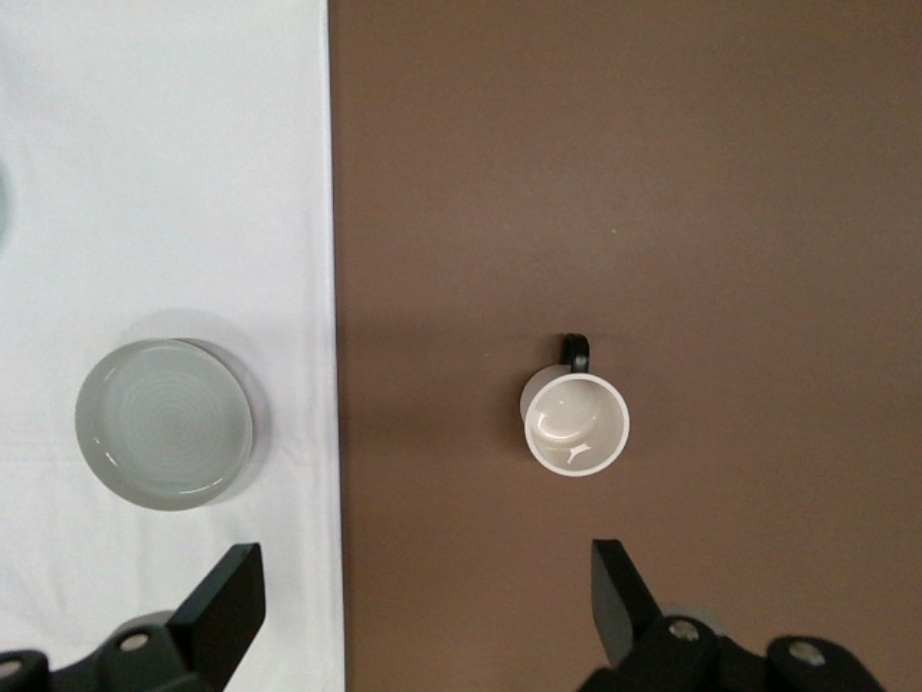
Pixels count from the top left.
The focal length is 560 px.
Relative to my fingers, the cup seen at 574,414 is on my right.
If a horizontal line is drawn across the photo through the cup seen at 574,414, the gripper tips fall below it.
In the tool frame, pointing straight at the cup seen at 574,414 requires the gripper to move down.
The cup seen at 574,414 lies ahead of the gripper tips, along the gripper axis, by 412 mm.
